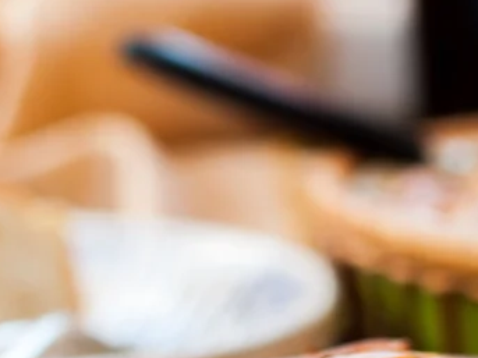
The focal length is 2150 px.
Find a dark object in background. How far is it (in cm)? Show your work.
Location: (268, 94)
Edge pixels: (126, 41), (421, 158)
Size in the image = sqrt((421 - 126)^2 + (158 - 41)^2) = 317 px
Actual size ≈ 11.0 cm
Distance = focal length * actual size / size in the image = 2150 * 11.0 / 317 = 74.6 cm
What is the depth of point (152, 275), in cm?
63.8
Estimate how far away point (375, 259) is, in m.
0.599
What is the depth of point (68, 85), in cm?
95.7
